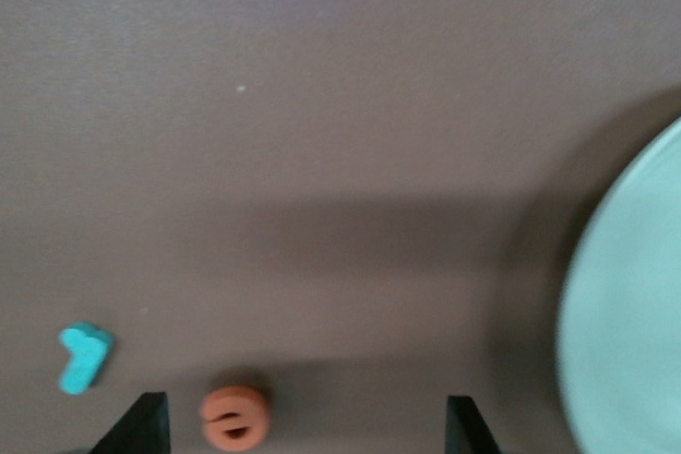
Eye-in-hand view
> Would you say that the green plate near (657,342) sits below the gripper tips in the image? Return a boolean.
False
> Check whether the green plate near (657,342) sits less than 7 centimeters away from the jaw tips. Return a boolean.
False
